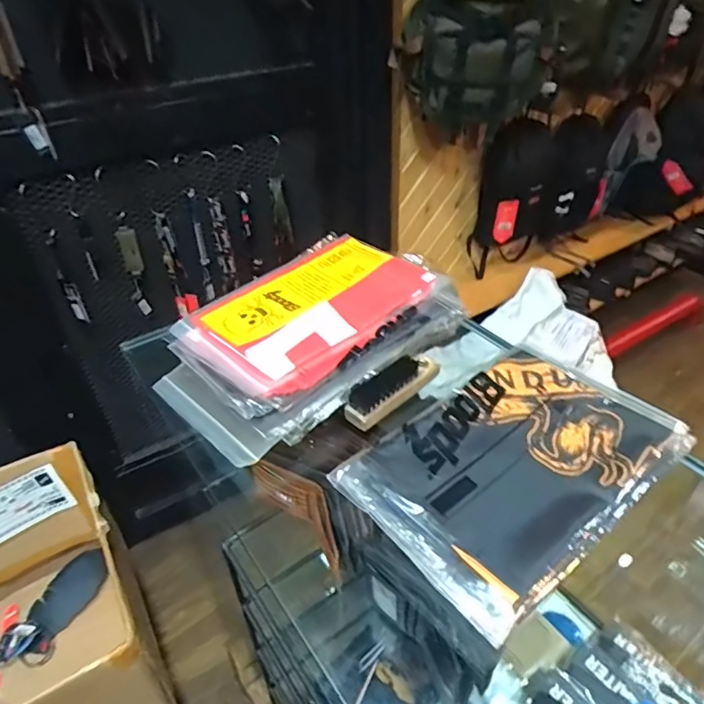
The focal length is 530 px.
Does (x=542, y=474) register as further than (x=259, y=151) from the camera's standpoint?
No

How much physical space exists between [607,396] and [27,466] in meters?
1.10

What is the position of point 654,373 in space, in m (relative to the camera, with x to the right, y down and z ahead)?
(1.208, 0.086, 2.133)

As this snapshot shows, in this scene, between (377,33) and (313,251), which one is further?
(377,33)

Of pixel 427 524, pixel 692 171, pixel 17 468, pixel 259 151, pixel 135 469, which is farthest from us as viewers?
pixel 692 171

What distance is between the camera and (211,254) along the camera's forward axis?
1326 mm

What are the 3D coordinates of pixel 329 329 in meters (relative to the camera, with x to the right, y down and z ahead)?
(-0.028, -0.028, 0.659)

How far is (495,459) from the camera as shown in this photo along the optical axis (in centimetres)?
50.2

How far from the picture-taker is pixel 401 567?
24.08 inches

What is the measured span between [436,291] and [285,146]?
772 mm

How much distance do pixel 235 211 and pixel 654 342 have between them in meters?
1.84

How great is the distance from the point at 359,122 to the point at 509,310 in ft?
2.55

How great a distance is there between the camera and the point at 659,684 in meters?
0.60

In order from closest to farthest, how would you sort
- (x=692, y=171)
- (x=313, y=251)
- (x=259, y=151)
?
1. (x=313, y=251)
2. (x=259, y=151)
3. (x=692, y=171)

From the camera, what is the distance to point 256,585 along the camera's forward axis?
90.2 centimetres

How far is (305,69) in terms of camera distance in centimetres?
121.3

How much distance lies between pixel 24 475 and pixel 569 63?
160.4cm

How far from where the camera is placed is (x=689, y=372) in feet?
7.10

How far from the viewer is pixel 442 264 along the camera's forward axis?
1.83 metres

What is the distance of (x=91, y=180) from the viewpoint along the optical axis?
1122 mm

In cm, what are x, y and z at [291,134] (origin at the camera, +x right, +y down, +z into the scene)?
(-14.2, -51.5, 126.3)

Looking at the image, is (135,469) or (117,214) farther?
(135,469)

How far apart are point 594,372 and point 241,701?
1440mm
